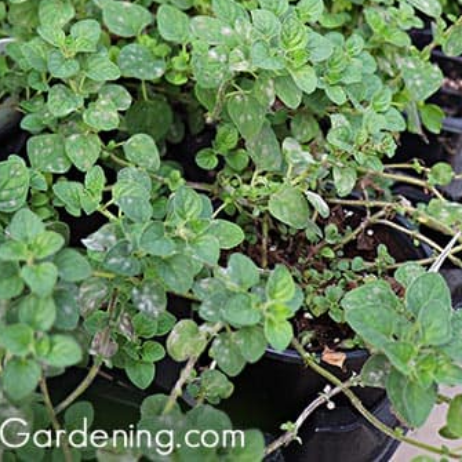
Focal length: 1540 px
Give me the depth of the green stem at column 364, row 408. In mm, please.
660 millimetres
